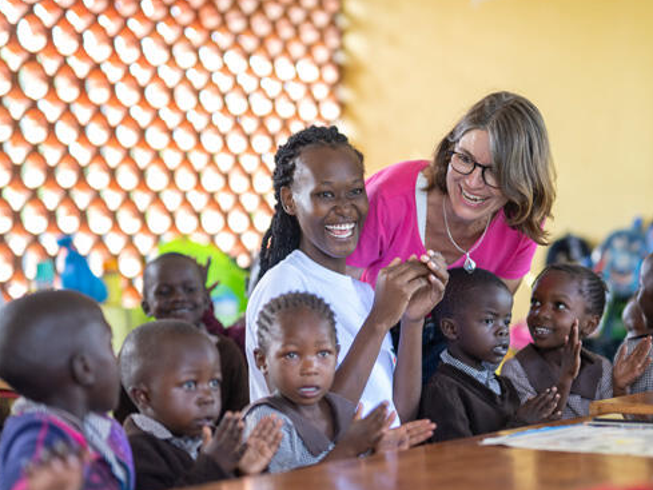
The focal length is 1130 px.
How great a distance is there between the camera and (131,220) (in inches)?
203

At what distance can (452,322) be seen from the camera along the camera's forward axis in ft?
7.40

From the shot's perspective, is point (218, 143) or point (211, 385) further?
point (218, 143)

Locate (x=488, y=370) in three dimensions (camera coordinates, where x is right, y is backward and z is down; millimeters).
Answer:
(325, -2260, 253)

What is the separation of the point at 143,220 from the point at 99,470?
386 cm

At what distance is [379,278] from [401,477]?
2.62 ft

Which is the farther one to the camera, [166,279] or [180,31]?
[180,31]

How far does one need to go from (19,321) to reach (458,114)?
446 cm

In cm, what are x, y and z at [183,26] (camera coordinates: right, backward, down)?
(-67, -542, -103)

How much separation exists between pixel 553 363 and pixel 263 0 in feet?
12.4

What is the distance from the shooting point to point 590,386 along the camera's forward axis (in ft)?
7.76

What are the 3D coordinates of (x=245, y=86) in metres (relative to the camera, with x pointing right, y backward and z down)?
(-0.40, -5.69, -0.79)

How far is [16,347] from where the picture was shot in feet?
4.70

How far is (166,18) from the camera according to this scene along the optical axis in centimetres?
538

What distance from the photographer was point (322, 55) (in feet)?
20.0

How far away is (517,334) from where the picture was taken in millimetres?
4312

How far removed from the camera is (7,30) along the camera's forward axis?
4798mm

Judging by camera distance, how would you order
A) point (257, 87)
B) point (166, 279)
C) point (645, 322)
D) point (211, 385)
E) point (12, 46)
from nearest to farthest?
1. point (211, 385)
2. point (645, 322)
3. point (166, 279)
4. point (12, 46)
5. point (257, 87)

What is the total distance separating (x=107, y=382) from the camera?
4.76 ft

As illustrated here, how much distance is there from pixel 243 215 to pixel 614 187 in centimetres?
181

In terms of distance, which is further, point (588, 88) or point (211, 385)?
point (588, 88)

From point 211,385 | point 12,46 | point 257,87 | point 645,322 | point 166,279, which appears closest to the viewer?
point 211,385

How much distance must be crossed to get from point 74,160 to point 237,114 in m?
0.95
